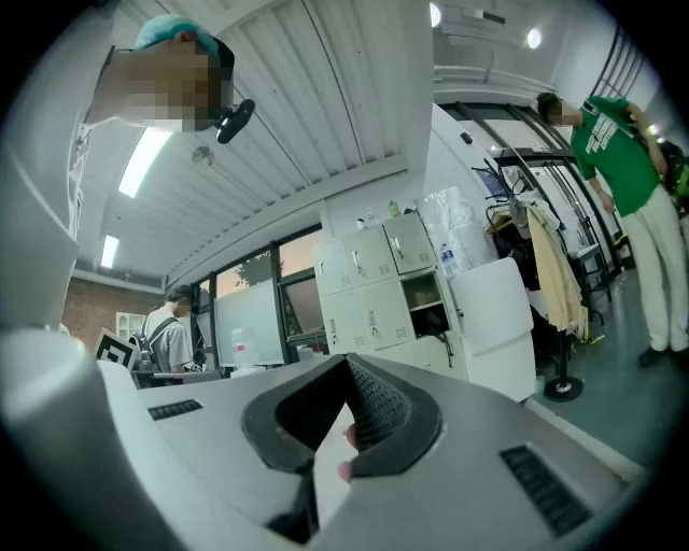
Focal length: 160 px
The extra depth of the spot at pixel x=374, y=180 over the spot at pixel x=343, y=285 is 63 centimetres.
When the spot at pixel x=347, y=154 and the spot at pixel x=279, y=288 are compared by distance to the camera, the closer is the spot at pixel x=347, y=154.
In this image, the depth of the spot at pixel x=368, y=132 is roughly 137 centimetres.
The picture puts the spot at pixel x=273, y=159 at a depth of 143 centimetres.
The spot at pixel x=208, y=188 appears at a camera distance of 145 centimetres.
Straight-line distance, the spot at pixel x=343, y=285 to the spot at pixel x=347, y=154: 150 centimetres.
